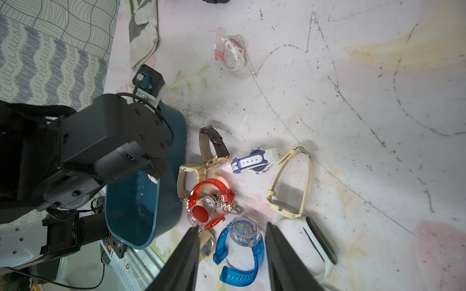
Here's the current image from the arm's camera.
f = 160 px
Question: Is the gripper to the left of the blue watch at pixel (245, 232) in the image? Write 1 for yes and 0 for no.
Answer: 1

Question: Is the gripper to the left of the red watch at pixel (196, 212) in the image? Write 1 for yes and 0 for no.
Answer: 0

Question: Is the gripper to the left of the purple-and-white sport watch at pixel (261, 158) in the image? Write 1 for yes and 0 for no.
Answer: 1

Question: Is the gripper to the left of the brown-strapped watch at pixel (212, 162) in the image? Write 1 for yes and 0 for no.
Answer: 0

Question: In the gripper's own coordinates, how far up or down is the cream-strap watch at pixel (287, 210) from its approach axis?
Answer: down 5.3 cm

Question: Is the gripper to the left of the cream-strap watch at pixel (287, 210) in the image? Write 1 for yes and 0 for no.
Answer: 1

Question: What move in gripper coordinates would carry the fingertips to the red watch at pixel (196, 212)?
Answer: left 5.4 cm, down 11.7 cm, forward 11.8 cm

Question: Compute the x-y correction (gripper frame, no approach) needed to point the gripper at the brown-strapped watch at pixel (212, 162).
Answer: left 2.7 cm, down 4.0 cm

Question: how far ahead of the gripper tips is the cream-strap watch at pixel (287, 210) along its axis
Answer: approximately 6.6 cm

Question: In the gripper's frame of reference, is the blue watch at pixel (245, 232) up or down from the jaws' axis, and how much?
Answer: down 9.9 cm

